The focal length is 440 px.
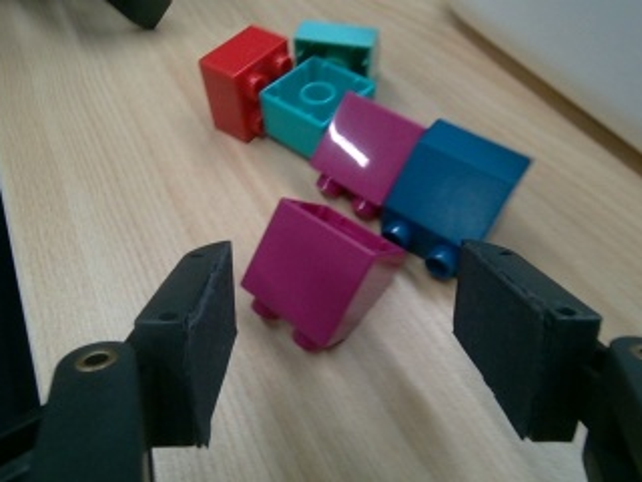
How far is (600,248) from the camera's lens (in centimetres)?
14.7

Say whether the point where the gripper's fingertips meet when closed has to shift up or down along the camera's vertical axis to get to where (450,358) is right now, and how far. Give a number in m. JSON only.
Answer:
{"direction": "down", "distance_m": 0.027}

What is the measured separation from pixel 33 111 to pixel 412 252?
17.9cm

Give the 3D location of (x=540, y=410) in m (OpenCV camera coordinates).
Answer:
(0.036, 0.028, 0.071)

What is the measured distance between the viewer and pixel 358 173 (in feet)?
0.47

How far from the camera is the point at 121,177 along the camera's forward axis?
168mm

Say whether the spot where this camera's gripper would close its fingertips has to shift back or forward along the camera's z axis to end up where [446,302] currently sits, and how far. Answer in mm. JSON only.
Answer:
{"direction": "forward", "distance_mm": 23}

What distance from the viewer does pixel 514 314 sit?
76mm

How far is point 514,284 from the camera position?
3.05 inches

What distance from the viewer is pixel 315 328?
11.5 centimetres

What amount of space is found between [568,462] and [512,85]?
6.17 inches

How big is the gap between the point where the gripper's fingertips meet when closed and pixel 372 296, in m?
0.02

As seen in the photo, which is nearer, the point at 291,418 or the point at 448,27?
the point at 291,418

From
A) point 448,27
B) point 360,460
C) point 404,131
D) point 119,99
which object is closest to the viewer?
point 360,460

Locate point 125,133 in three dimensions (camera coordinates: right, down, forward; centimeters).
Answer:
(-8.3, -4.6, 18.3)

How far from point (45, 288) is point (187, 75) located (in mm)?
119

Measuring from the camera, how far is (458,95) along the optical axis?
0.20m

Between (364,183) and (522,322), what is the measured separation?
0.261 feet

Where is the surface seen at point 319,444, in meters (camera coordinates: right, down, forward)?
(0.000, 0.053, 0.112)

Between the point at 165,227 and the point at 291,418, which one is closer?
the point at 291,418

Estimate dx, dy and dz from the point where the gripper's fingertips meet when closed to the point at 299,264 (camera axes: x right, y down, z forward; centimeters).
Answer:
(-1.2, 0.0, 0.4)

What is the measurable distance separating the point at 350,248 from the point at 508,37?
0.474 feet

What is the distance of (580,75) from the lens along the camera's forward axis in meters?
0.17

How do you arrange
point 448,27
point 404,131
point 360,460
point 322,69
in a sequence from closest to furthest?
1. point 360,460
2. point 404,131
3. point 322,69
4. point 448,27

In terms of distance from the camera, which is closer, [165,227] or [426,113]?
[165,227]

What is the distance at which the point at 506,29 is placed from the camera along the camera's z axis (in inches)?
7.57

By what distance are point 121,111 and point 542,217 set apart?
179 mm
